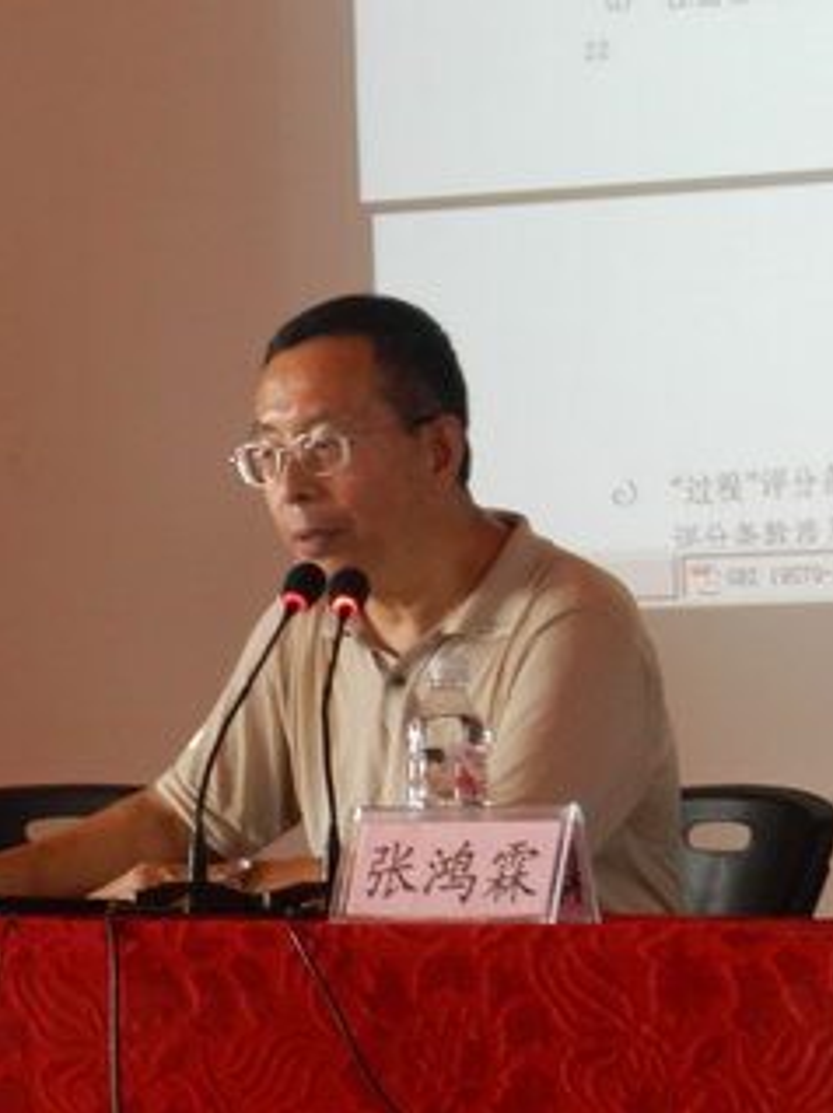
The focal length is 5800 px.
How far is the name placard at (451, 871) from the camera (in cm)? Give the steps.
Edge pixels: (340, 869), (588, 866)
Actual span ≈ 19.8 cm
Span in pixels = sqrt((588 - 340)^2 + (869 - 866)^2) = 248 px
Distance = focal length * actual span / span in pixels = 5800 * 19.8 / 248 = 463.1 cm
